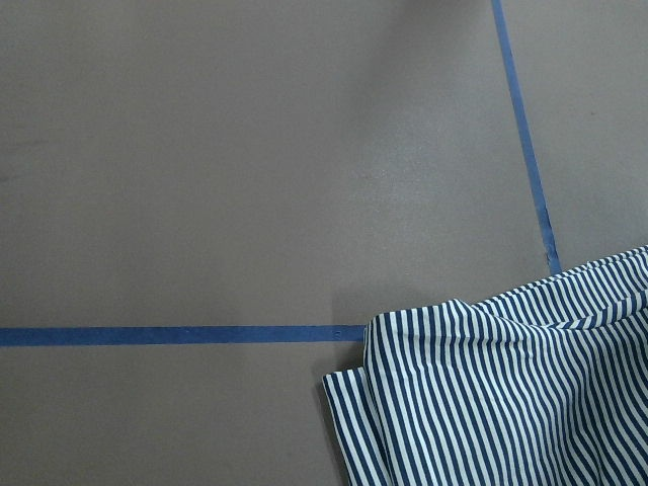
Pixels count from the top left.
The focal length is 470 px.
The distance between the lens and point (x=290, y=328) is 28.7 cm.
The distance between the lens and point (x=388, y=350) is 28.4 cm.
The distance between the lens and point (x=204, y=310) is 28.0 cm.
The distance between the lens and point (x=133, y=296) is 27.4 cm.
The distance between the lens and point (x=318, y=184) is 32.5 cm.
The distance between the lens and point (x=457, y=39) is 39.9 cm.
